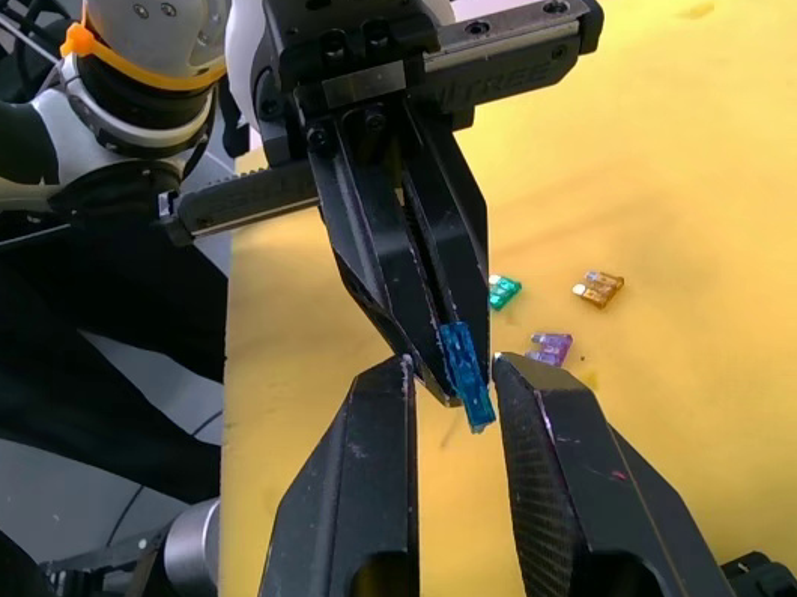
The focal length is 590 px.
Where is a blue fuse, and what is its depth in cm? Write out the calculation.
Location: (465, 372)
Edge pixels: (449, 323), (483, 429)
Span in the image = sqrt((483 - 449)^2 + (429 - 323)^2) = 111 px
True span: about 1.9 cm
Depth = focal length * true span / span in the image = 590 * 1.9 / 111 = 10.1 cm
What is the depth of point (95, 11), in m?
0.23
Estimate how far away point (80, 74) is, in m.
0.27
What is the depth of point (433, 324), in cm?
10.5
